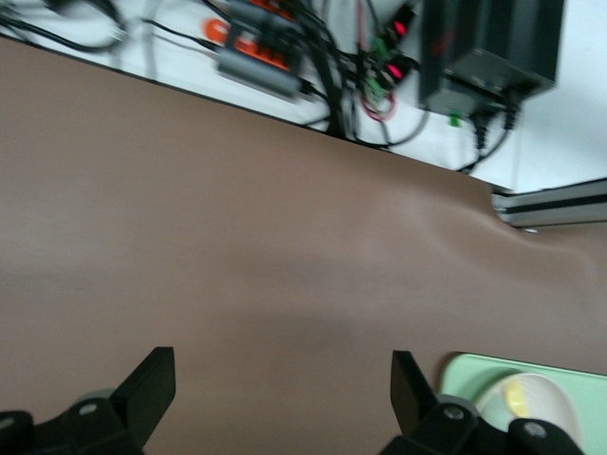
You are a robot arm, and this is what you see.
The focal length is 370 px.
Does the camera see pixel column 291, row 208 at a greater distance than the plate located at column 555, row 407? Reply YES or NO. NO
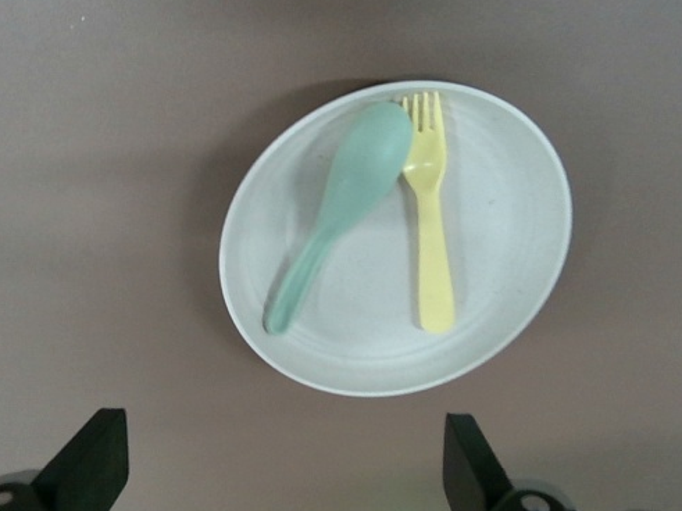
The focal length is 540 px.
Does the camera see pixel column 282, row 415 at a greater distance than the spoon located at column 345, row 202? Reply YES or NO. YES
